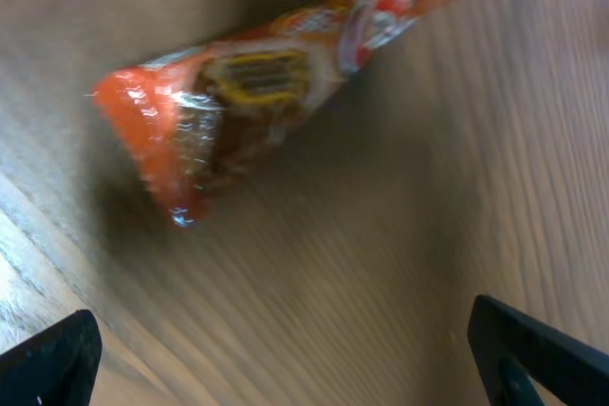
measured fingertip distance to the orange snack packet at <239, 91>:
0.07 metres.
